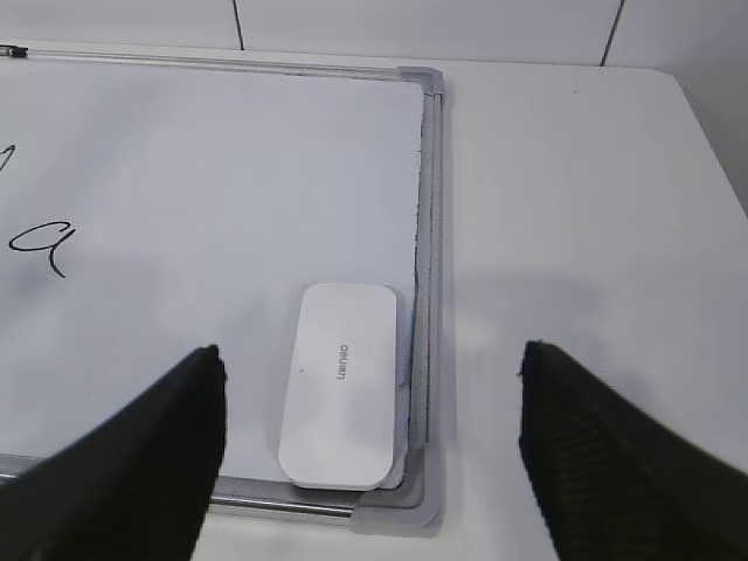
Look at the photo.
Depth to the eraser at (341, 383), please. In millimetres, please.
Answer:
349 millimetres
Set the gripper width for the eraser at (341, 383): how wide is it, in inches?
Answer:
2.5 inches
